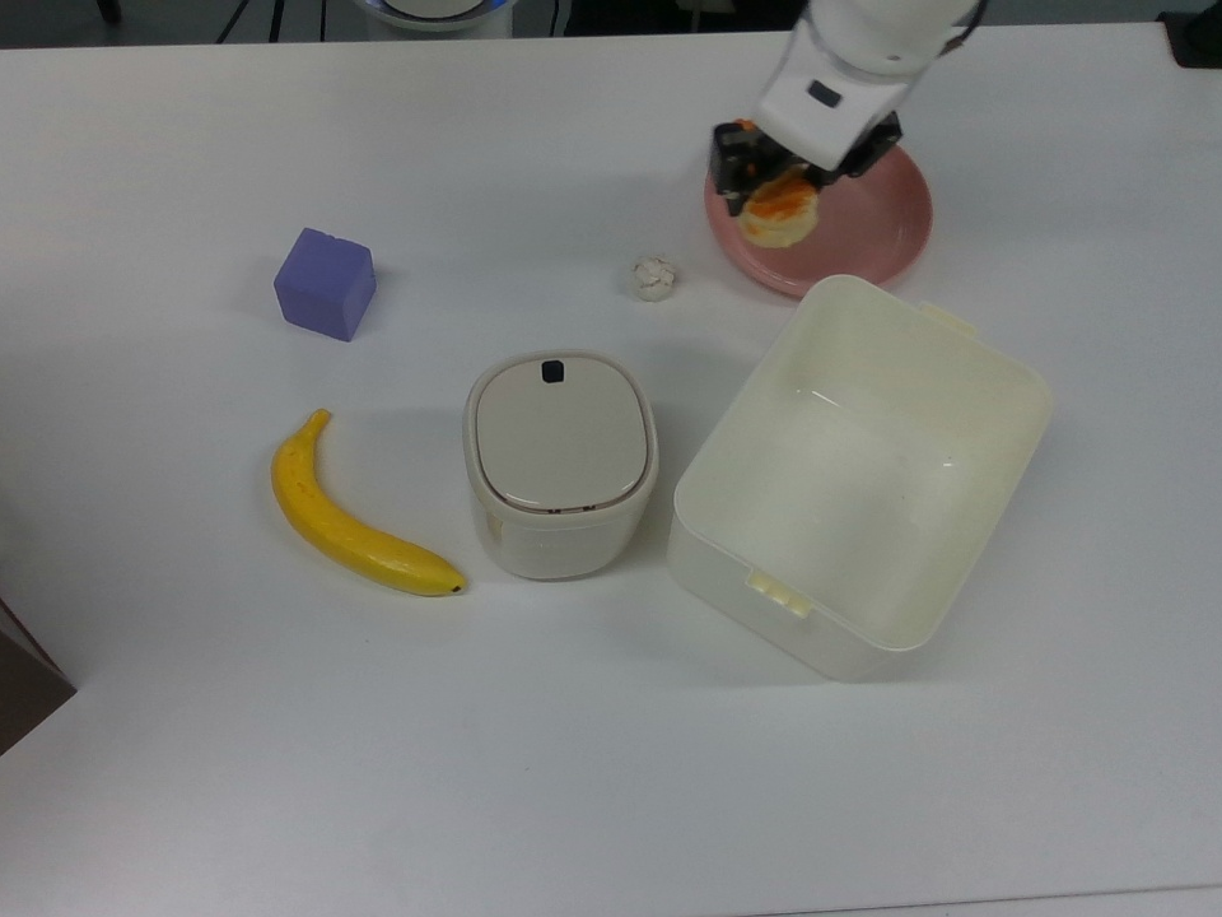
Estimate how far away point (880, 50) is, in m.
0.680
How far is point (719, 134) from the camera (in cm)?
82.0
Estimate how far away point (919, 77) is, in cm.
71.1
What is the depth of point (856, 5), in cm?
66.4
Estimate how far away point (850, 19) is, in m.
0.675
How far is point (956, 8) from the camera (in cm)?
64.2
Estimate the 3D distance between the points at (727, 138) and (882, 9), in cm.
17.9
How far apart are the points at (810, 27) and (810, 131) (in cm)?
6.7
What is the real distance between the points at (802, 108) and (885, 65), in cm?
5.3
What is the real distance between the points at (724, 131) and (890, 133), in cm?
12.6
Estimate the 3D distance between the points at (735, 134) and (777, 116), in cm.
11.0
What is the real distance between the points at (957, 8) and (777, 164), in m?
0.204
